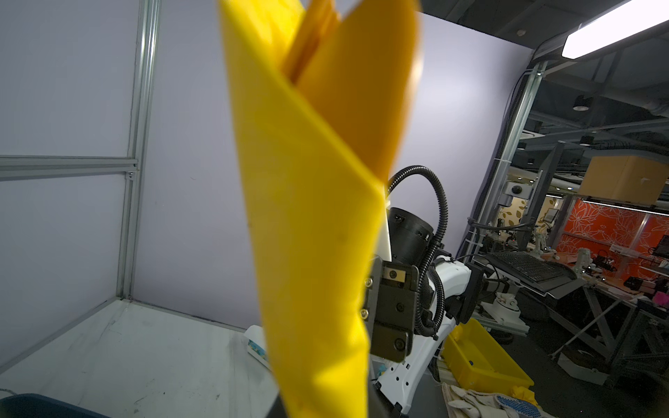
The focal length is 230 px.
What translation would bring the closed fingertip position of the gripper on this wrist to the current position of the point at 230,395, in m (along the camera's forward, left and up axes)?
(0.436, 0.220, -0.350)

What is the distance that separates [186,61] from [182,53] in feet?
0.073

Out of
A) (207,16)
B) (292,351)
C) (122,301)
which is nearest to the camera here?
(292,351)

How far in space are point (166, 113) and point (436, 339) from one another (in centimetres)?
83.4

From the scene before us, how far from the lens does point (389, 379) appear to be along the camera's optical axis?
0.455 metres

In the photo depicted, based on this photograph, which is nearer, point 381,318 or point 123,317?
point 381,318

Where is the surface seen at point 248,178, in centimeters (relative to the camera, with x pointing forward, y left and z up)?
(7.0, 2.4, 0.8)

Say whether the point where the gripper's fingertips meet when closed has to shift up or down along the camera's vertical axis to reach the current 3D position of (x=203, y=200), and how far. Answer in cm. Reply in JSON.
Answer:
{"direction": "up", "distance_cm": 6.5}

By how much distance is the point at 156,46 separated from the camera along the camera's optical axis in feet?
2.069

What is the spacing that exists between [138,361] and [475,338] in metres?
1.081

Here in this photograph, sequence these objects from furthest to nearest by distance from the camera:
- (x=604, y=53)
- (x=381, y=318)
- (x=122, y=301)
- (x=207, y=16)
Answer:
(x=122, y=301), (x=207, y=16), (x=604, y=53), (x=381, y=318)

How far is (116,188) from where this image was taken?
65.5cm

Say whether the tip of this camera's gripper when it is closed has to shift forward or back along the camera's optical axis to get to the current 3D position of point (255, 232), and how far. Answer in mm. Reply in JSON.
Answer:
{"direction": "back", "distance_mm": 22}

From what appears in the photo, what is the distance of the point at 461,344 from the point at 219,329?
33.78 inches

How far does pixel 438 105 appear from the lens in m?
0.654

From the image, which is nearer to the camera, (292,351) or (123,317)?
(292,351)

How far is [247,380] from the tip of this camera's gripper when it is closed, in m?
0.625

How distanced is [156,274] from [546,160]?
1151mm

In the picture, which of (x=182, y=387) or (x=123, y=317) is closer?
(x=182, y=387)

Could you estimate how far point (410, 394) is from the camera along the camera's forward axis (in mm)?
442

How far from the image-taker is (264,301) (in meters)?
0.073

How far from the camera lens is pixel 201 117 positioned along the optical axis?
0.664 metres

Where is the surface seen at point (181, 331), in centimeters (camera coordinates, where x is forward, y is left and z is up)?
(65.5, 41.1, -32.7)

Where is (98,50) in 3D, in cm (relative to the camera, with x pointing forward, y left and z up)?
(52.6, 51.8, 32.7)

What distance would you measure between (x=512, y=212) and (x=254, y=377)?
0.827m

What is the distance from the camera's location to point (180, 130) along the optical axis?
2.200ft

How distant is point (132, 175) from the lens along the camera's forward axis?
67.6cm
